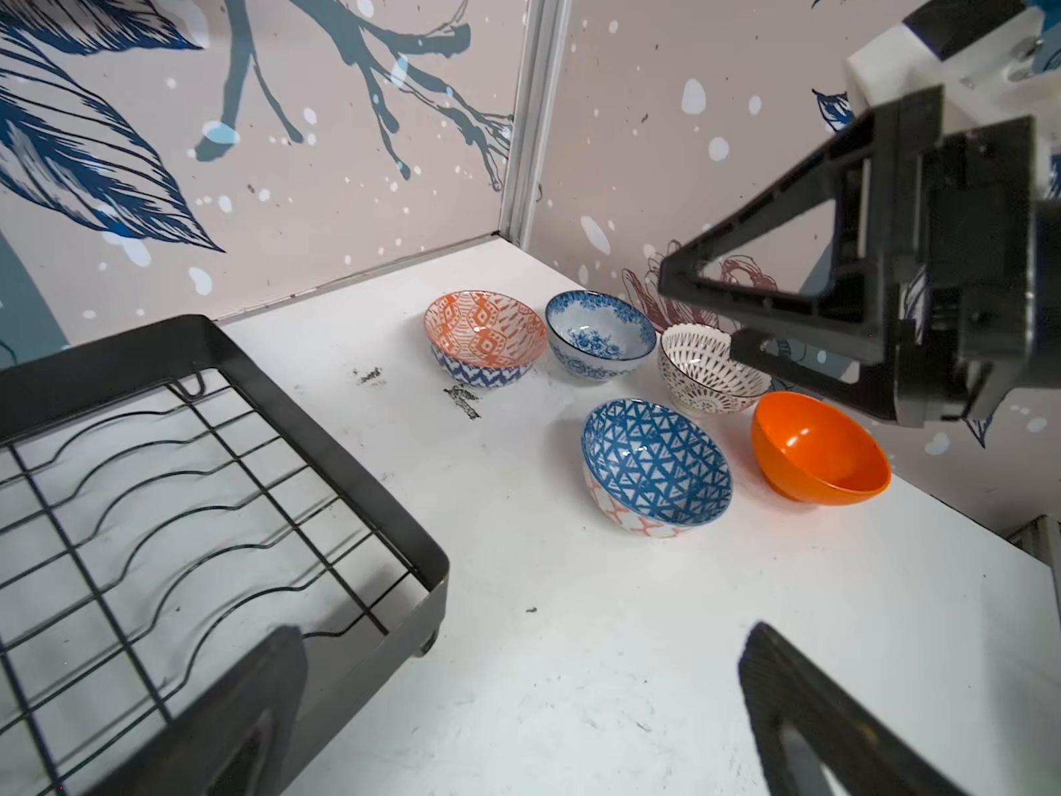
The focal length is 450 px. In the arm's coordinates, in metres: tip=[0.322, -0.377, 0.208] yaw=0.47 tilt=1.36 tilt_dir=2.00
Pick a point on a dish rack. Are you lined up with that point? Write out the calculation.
Dish rack: pixel (327, 449)
Spot straight below the gripper: below the picture
Gap right in the picture ≈ -0.102 m
Gap up in the picture ≈ 0.164 m
Picture right, in the arm's axes = (cos(yaw), sin(yaw)) = (cos(0.47), sin(0.47)) = (0.892, 0.453)
Picture up, in the arm's axes = (-sin(yaw), cos(yaw)) = (-0.453, 0.892)
Move = gap right × picture right + gap up × picture up = -0.102 × (0.892, 0.453) + 0.164 × (-0.453, 0.892) = (-0.165, 0.100) m
New position = tip + move = (0.322, -0.377) + (-0.165, 0.100) = (0.157, -0.277) m
Distance to move = √((-0.165)² + 0.100²) = 0.193 m
Lined up (within 0.02 m)? 0.193 ≥ 0.02, so no
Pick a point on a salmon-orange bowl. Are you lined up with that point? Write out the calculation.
Salmon-orange bowl: pixel (483, 333)
Spot straight below the gripper: below the picture
Gap right in the picture ≈ -0.006 m
Gap up in the picture ≈ 0.365 m
Picture right, in the arm's axes = (cos(yaw), sin(yaw)) = (cos(0.47), sin(0.47)) = (0.892, 0.453)
Picture up, in the arm's axes = (-sin(yaw), cos(yaw)) = (-0.453, 0.892)
Move = gap right × picture right + gap up × picture up = -0.006 × (0.892, 0.453) + 0.365 × (-0.453, 0.892) = (-0.171, 0.323) m
New position = tip + move = (0.322, -0.377) + (-0.171, 0.323) = (0.151, -0.054) m
Distance to move = √((-0.171)² + 0.323²) = 0.365 m
Lined up (within 0.02 m)? 0.365 ≥ 0.02, so no
